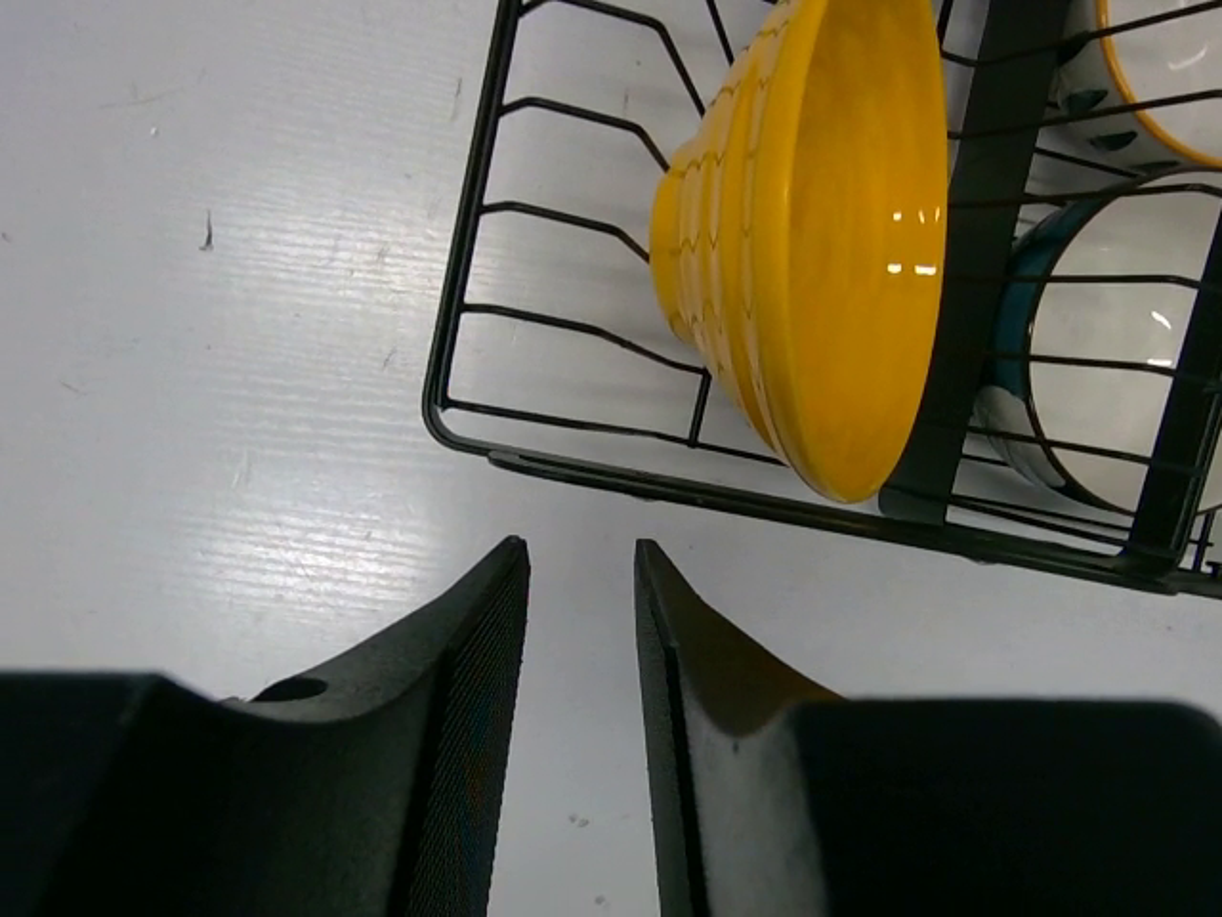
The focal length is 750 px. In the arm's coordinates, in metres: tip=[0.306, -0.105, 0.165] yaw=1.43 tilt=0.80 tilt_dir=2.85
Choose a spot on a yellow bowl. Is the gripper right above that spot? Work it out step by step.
Yellow bowl: at (837, 161)
Where the gripper would land: (536, 468)
Gap right in the picture ≈ 0.068 m
Gap up in the picture ≈ 0.090 m
Picture right, in the arm's axes = (cos(yaw), sin(yaw)) = (cos(1.43), sin(1.43)) = (0.140, 0.990)
Picture up, in the arm's axes = (-sin(yaw), cos(yaw)) = (-0.990, 0.140)
Move = gap right × picture right + gap up × picture up = 0.068 × (0.140, 0.990) + 0.090 × (-0.990, 0.140) = (-0.080, 0.080) m
Target = tip + move = (0.306, -0.105) + (-0.080, 0.080) = (0.226, -0.025) m
Distance to move = √((-0.080)² + 0.080²) = 0.113 m
Lined up (within 0.02 m)? 0.113 ≥ 0.02, so no
